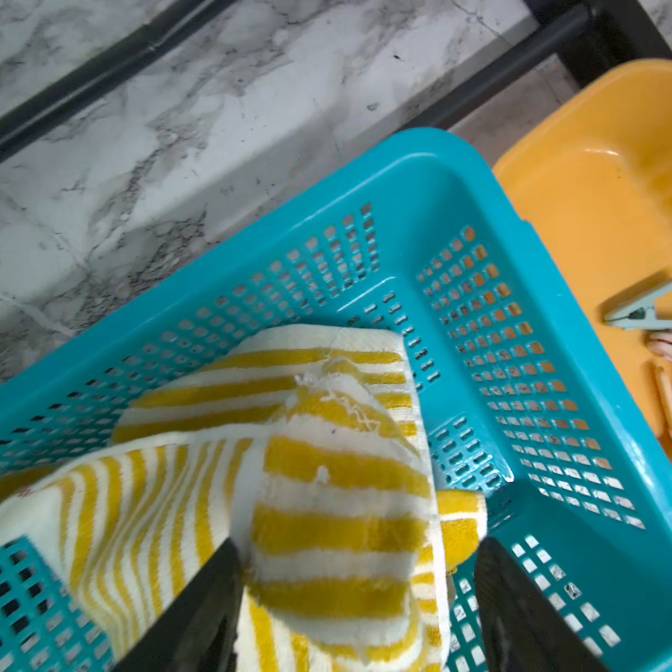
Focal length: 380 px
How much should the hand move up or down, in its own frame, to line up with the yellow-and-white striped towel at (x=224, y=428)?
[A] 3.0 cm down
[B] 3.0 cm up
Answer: A
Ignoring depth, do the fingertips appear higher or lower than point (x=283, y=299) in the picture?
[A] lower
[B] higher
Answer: A
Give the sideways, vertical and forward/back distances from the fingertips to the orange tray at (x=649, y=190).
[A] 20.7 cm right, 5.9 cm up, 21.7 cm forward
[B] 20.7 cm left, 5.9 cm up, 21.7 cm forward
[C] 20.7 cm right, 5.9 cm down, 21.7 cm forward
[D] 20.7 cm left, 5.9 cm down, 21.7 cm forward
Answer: A
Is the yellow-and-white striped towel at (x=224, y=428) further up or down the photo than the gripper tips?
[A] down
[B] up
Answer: B
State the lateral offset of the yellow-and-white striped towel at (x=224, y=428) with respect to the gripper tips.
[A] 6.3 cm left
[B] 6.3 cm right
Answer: A
